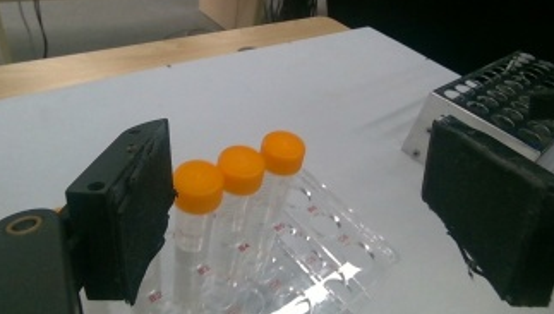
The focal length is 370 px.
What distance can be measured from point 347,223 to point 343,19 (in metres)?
1.472

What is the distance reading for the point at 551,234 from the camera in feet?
0.231

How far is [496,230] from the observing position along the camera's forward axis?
0.079 m

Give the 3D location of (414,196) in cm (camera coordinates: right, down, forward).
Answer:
(12.5, 3.6, 34.9)

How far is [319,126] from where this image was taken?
0.406 m

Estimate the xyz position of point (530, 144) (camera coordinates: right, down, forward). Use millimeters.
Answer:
(209, -10, 314)

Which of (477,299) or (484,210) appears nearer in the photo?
(484,210)

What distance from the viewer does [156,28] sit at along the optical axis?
6.708 ft

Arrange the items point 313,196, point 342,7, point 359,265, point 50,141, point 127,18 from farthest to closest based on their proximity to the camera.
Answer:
point 127,18 > point 342,7 > point 50,141 > point 313,196 > point 359,265

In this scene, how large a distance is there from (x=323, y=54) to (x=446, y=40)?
813mm

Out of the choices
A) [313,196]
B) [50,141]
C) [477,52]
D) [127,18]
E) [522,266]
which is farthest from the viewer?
[127,18]

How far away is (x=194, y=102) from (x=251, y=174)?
0.855 ft

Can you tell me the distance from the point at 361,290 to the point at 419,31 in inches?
49.18

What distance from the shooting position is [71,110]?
1.131 feet

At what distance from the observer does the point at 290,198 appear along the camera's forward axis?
8.68 inches

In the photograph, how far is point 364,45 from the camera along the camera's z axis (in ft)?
1.981

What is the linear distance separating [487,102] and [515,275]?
33.1 cm

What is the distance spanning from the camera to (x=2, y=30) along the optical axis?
1.319m

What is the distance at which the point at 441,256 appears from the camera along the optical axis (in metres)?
0.303

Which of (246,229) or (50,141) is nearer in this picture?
(246,229)

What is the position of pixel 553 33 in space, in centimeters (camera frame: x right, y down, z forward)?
(69.5, -31.2, 94.9)

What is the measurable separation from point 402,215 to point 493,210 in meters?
0.259

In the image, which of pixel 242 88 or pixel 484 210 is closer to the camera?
pixel 484 210
